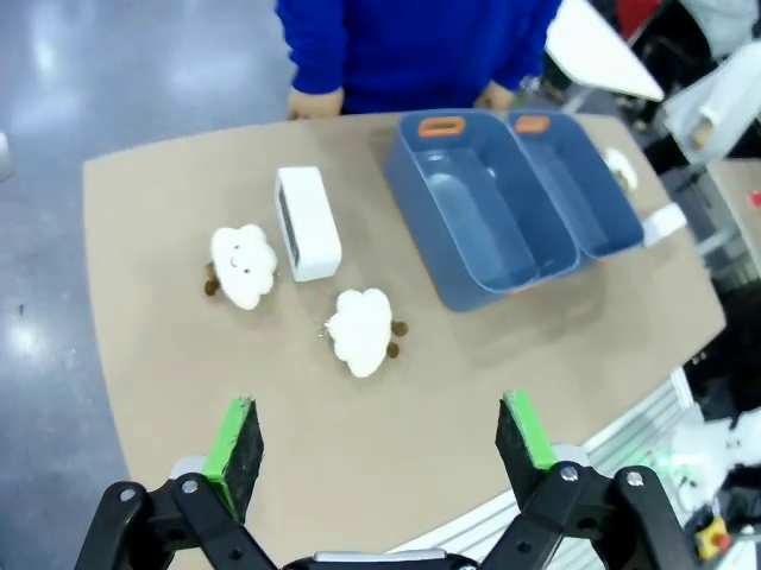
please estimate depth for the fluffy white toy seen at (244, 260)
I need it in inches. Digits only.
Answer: 18.3
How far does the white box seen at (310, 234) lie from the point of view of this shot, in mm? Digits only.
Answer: 473
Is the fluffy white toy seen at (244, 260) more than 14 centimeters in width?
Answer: nope
